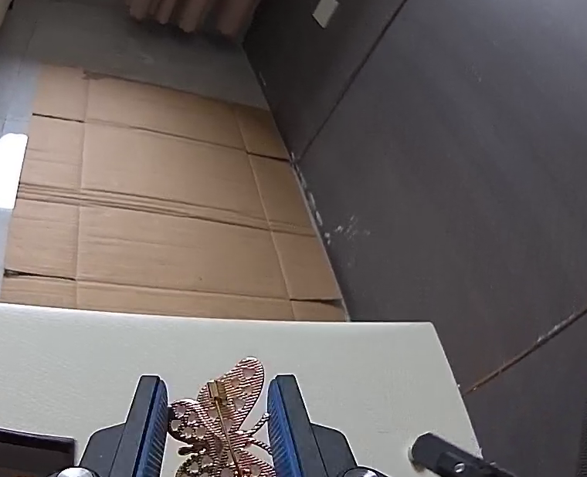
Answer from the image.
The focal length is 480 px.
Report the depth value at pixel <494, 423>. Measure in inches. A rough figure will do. 26 in
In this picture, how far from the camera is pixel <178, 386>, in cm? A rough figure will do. 24 cm
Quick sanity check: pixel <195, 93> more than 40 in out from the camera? yep
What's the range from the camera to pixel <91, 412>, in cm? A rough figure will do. 21 cm
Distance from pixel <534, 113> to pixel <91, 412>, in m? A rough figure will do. 0.74 m
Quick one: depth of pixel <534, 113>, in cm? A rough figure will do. 68 cm
